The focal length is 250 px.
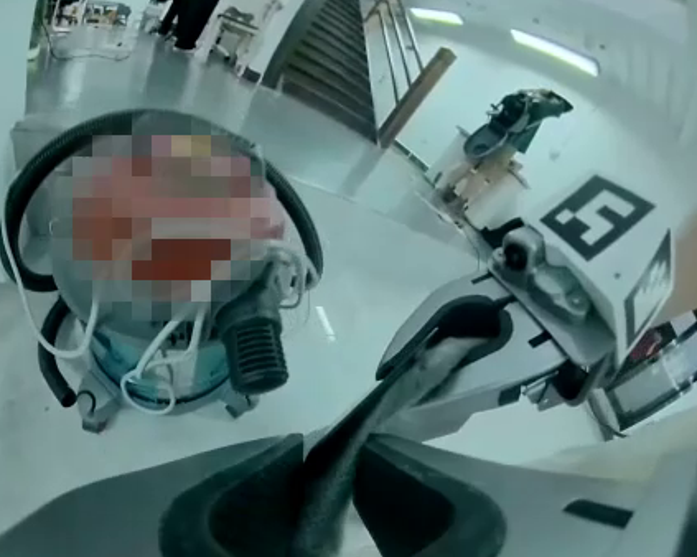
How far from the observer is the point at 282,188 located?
41.9 centimetres

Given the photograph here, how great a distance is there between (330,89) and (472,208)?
1.98 metres

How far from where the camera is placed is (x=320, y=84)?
2230 mm

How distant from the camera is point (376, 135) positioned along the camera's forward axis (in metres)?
2.72

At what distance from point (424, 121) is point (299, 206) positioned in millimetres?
4294

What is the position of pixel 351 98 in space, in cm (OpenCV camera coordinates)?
(7.3, -200.2, 251.7)

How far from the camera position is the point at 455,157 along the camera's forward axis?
275.5 cm

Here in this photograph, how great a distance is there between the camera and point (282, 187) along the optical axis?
41.8cm

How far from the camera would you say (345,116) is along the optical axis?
241.9cm

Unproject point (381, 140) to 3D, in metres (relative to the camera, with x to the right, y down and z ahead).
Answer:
(0.389, -1.566, 2.718)

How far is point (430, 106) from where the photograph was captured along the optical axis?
3626 mm

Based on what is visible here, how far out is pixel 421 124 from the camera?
3.79 metres
